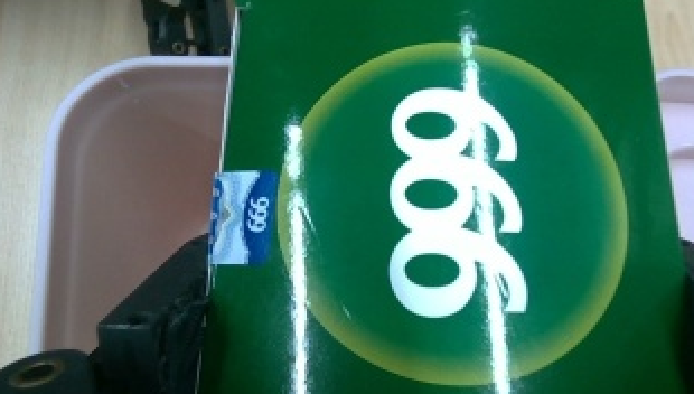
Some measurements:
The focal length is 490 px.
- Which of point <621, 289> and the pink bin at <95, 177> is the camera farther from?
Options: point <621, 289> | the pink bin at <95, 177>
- the pink bin at <95, 177>
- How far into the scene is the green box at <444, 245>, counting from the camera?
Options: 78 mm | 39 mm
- 78 mm
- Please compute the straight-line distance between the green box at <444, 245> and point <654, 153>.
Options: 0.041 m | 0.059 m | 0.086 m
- 0.041 m
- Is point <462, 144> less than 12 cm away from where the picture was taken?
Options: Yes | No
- Yes
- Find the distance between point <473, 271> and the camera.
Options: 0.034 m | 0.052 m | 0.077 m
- 0.077 m
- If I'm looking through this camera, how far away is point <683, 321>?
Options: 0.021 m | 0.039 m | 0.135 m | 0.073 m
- 0.073 m
